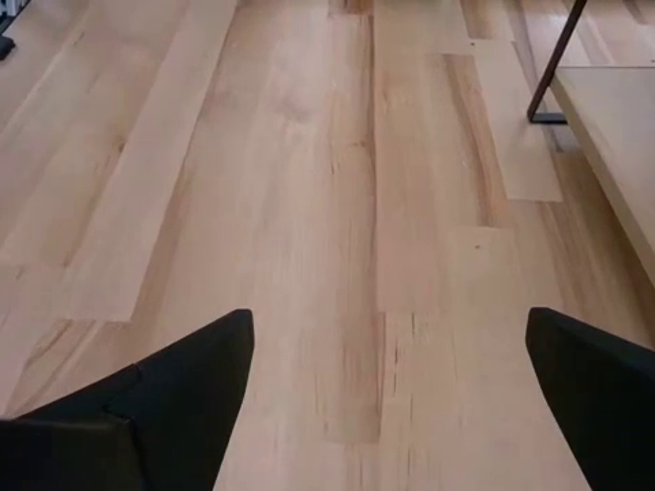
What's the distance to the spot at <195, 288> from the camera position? About 26.4 centimeters.
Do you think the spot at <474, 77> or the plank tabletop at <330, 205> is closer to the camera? The plank tabletop at <330, 205>.
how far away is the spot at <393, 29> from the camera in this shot About 42.4 centimeters.
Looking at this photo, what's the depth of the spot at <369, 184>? About 31.1 centimeters.
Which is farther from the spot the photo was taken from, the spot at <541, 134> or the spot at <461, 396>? The spot at <541, 134>.
